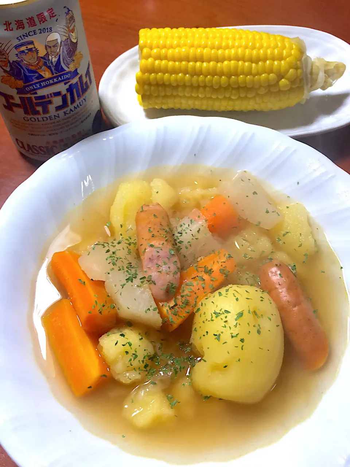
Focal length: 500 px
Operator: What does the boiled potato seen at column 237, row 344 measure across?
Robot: 5.1 cm
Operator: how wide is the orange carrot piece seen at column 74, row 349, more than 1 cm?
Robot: yes
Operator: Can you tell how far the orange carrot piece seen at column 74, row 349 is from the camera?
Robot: 29.1 cm
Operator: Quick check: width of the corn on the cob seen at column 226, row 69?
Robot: 6.2 cm
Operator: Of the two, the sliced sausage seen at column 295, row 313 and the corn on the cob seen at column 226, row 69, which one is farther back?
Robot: the corn on the cob
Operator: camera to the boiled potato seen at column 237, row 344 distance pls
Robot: 27.2 cm
